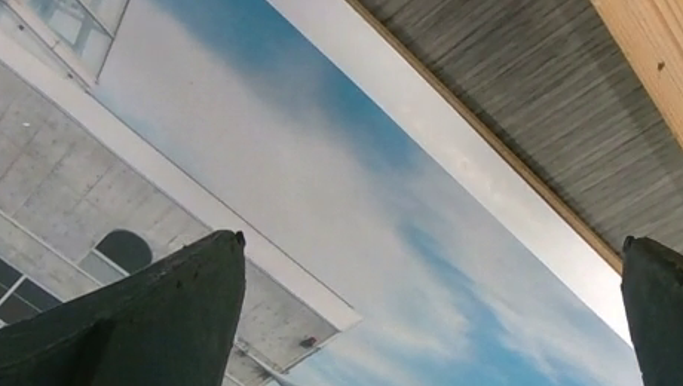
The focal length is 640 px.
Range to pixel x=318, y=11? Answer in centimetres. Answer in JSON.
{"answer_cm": 15.7}
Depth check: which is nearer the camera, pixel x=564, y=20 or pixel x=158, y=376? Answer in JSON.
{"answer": "pixel x=158, y=376"}
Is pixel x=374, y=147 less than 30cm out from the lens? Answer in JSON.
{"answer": true}
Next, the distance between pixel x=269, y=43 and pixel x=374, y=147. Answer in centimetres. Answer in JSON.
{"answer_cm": 3.8}
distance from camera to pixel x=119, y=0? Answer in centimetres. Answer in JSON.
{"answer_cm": 17.1}
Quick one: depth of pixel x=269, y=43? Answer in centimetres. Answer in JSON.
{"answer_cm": 16.6}
